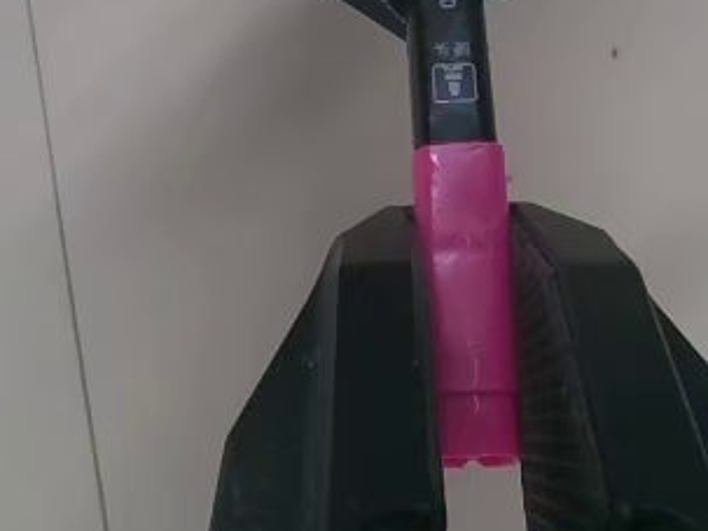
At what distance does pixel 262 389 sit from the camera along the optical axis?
0.240 feet

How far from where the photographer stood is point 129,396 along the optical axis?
0.26 m

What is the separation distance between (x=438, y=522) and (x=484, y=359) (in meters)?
0.03

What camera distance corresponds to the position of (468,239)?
94mm

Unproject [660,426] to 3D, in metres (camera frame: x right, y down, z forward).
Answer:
(0.021, 0.011, 0.066)

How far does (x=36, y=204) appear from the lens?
311mm

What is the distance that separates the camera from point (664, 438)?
65 millimetres

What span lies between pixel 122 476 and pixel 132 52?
0.13 metres

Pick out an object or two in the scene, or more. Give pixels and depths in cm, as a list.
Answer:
- cap (466, 295): 9.2 cm

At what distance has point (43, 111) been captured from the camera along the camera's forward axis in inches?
12.64

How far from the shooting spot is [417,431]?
6.5cm

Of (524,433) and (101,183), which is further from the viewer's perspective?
(101,183)

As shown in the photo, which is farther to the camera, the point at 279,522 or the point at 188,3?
the point at 188,3

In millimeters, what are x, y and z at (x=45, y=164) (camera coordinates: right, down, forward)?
(-104, -34, 312)

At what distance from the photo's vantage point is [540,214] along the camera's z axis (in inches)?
3.69

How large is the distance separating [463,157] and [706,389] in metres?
0.04

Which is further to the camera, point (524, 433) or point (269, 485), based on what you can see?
point (524, 433)

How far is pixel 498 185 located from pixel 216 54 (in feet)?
0.62
